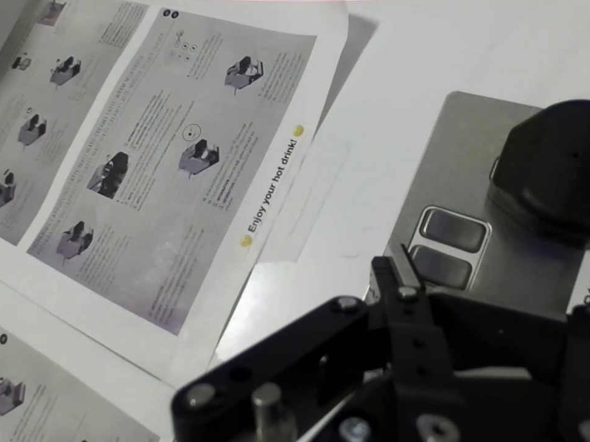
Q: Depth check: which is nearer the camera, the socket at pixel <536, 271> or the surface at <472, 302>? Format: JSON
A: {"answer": "surface at <472, 302>"}
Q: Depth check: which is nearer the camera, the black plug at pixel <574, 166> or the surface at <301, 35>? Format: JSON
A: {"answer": "black plug at pixel <574, 166>"}
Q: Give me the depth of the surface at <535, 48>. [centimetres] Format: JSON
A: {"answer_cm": 19.3}
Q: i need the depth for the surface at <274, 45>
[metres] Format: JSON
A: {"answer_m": 0.241}
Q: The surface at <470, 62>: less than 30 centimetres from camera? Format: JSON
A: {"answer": true}
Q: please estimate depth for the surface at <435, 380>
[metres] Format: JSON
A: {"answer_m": 0.083}
